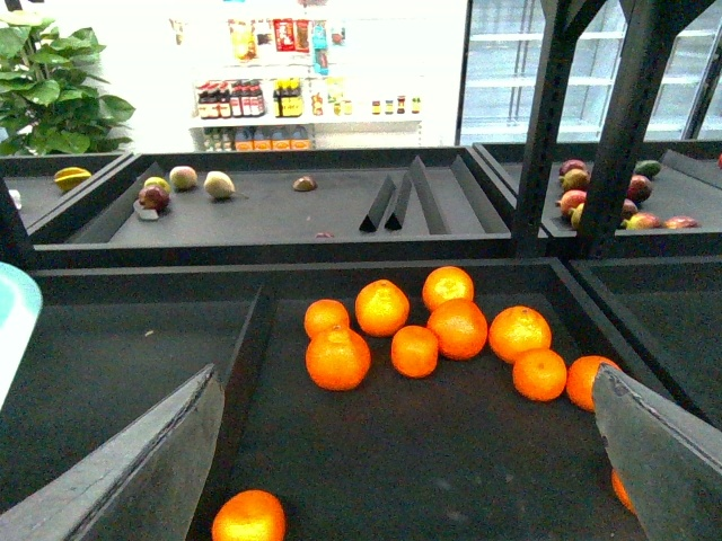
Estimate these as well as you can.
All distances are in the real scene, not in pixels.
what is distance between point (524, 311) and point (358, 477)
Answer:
~36.0 centimetres
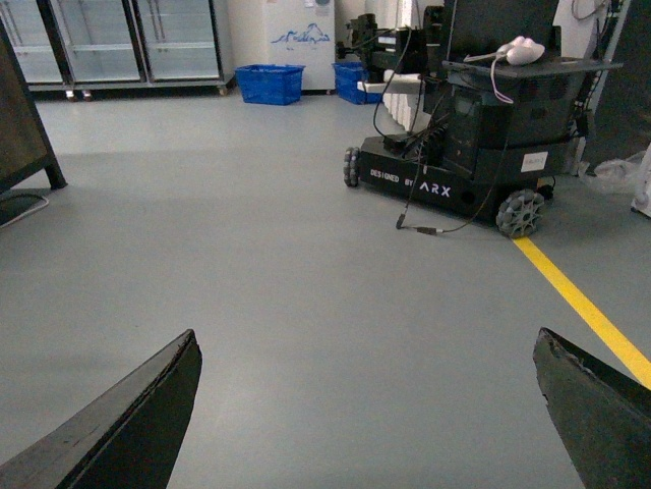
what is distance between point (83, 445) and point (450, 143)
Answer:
~138.7 centimetres
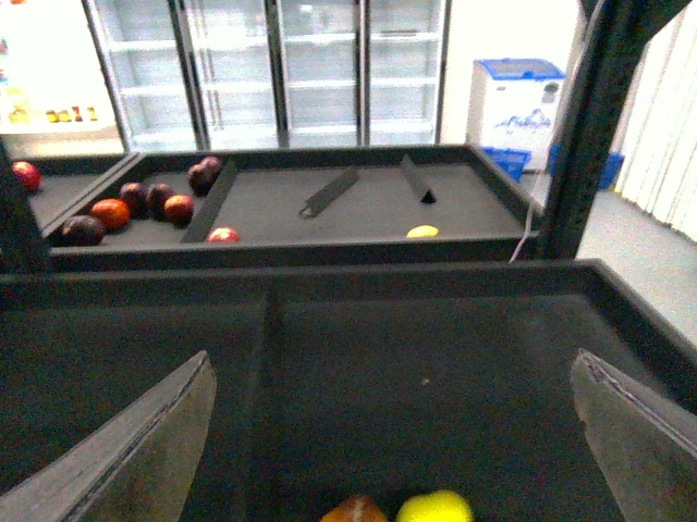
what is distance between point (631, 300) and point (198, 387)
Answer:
~83.3 centimetres
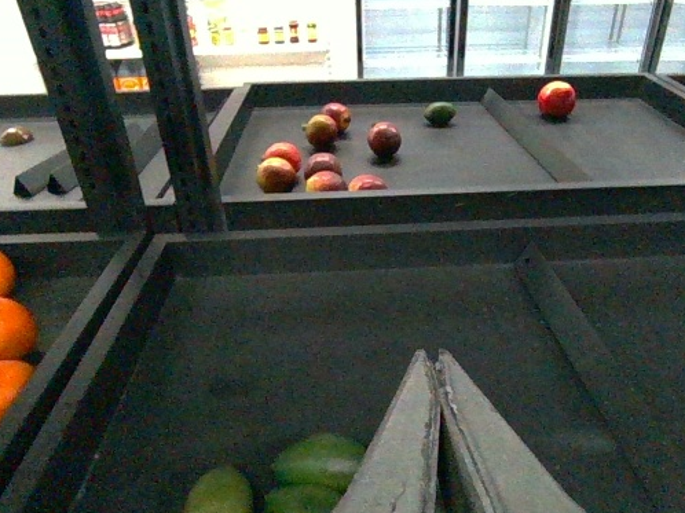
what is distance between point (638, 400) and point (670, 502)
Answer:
~11.2 centimetres
